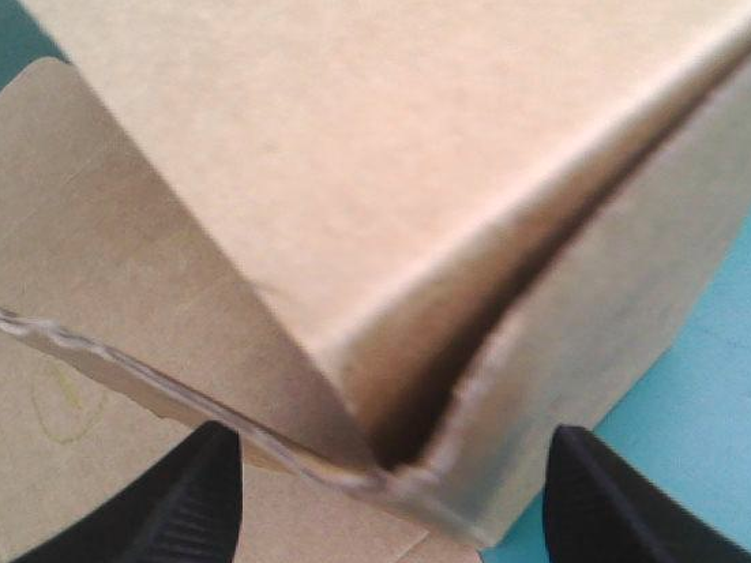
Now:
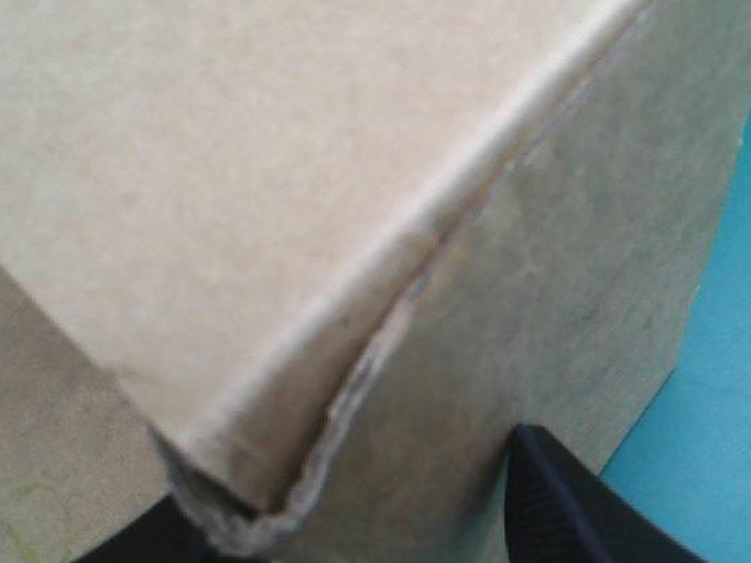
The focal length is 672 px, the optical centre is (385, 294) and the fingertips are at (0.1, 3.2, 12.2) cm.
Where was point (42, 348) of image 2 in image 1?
[97, 215]
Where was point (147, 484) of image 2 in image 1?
[182, 355]
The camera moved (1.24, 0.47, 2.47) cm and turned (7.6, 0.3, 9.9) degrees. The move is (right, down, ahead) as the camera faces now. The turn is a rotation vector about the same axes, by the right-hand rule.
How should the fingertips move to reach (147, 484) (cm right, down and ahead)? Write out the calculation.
Same point in image 1: (182, 355)
Lens distortion: small
With the camera's turn undone = (182, 355) rotated by (-7.6, -0.3, -9.9) degrees = (195, 482)
Parallax in x = 195 - 147 = 48 px
Pixels from centre = 195 - 385 = -190 px
Depth = (focal length * move right - pixels from centre * move ahead) / parallax = (672 * 1.24 - (-190) * 2.47) / 48 = (833.28 - (-469.3)) / 48 = 1302.58 / 48 = 27.1 cm
Right of the camera = (x - centre x) * depth / focal length = (147 - 385) * 27.1 / 672 = -9.6 cm
Down from the camera = (y - centre y) * depth / focal length = (484 - 294) * 27.1 / 672 = 7.7 cm
Offset = (right, down, depth) - fingertips = (-9.6, 7.7, 27.1) - (0.1, 3.2, 12.2) = (-9.7, 4.5, 14.9) cm
Would closing now pinch that exact spot? no
